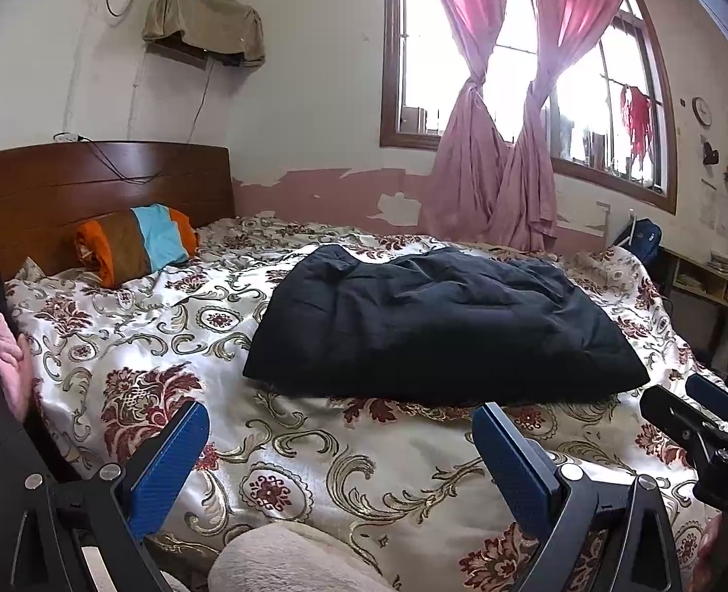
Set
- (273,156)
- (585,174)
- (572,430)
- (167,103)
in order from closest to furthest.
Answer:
1. (572,430)
2. (167,103)
3. (585,174)
4. (273,156)

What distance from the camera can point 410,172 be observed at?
147.4 cm

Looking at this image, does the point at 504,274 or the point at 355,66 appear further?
the point at 355,66

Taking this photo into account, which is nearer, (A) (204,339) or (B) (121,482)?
(B) (121,482)

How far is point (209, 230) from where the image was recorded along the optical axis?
1340 mm

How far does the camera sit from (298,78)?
1.427 m

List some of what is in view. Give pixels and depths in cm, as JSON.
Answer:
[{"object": "beige fleece sleeve", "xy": [295, 574], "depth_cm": 13.2}, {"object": "large dark navy garment", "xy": [439, 326], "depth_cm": 33.9}, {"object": "wooden headboard", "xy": [88, 182], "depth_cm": 75.0}]

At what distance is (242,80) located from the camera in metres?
1.466

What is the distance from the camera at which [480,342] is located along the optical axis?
0.328m

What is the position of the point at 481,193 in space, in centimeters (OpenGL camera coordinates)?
(55.3, 48.2, -137.1)

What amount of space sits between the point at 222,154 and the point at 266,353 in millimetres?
1573

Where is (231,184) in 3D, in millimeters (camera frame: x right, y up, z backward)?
(-735, 640, -1615)

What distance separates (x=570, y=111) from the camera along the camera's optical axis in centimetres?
119.5

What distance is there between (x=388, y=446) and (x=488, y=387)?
133 mm

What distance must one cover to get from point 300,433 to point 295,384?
0.197ft

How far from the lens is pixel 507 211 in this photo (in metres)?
1.348

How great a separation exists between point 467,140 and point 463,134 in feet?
0.128

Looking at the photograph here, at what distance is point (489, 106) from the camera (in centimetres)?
131.0
